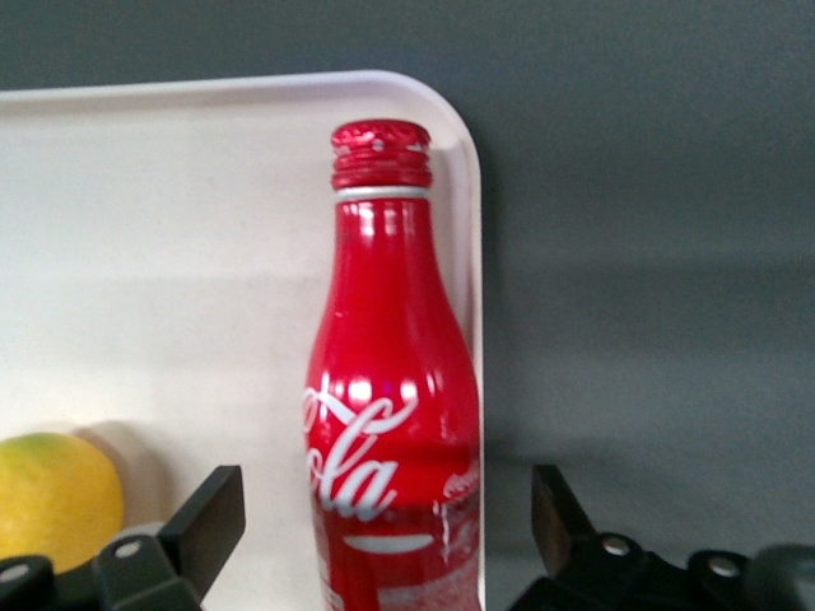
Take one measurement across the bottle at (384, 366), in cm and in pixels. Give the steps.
Real size ≈ 4.7 cm
Edge pixels: (308, 368), (471, 364)
Size in the image = √((471 - 308)² + (368 - 364)²) = 163 px
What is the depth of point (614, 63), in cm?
16.1
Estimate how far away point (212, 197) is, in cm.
17.7
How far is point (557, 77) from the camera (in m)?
0.163
